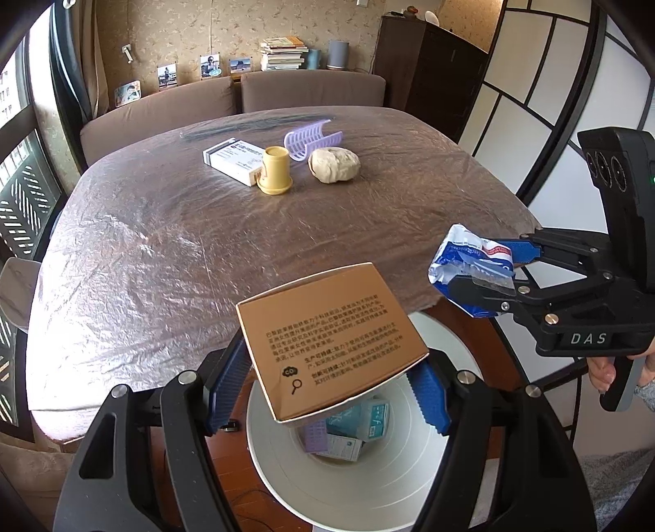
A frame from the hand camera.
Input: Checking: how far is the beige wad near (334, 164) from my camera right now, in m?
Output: Around 0.248 metres
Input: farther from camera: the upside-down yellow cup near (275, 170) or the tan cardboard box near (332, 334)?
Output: The upside-down yellow cup
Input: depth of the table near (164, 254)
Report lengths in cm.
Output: Around 18.7 centimetres
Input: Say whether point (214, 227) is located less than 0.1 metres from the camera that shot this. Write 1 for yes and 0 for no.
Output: 0
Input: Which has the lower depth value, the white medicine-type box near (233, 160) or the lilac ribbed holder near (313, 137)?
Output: The white medicine-type box
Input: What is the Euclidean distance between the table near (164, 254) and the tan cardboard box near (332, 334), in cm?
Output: Around 18.2 centimetres
